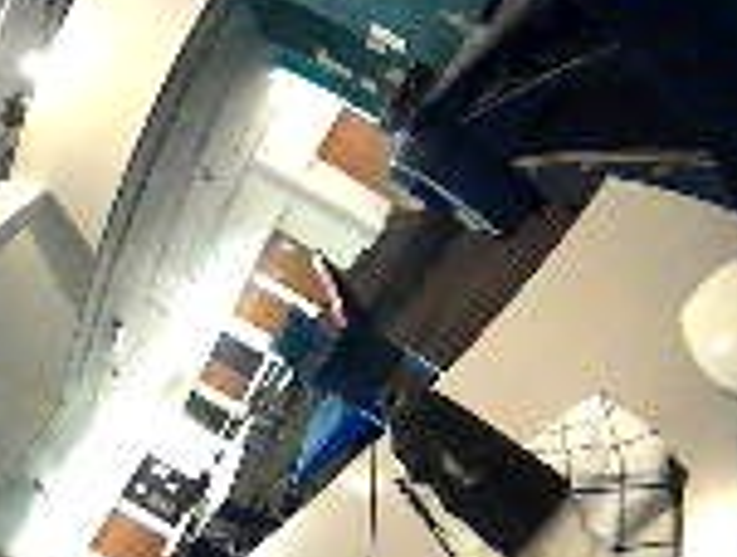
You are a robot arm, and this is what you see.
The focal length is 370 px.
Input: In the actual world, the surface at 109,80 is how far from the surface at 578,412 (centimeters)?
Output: Best guess: 411.7 cm.
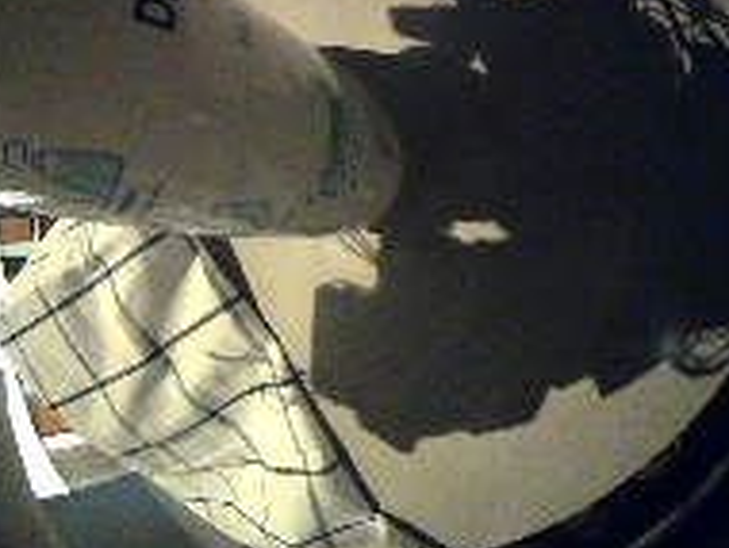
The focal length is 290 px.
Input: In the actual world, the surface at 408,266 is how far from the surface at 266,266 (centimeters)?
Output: Best guess: 7.8 cm.
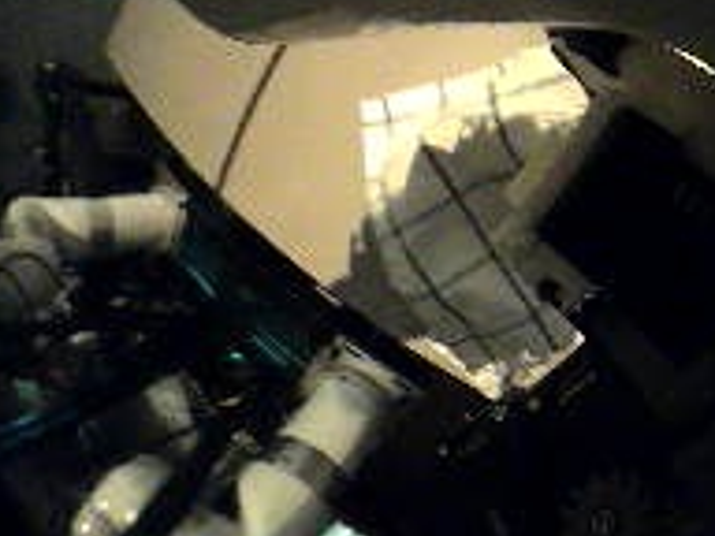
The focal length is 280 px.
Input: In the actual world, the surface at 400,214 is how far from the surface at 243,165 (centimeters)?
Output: Best guess: 23.2 cm.
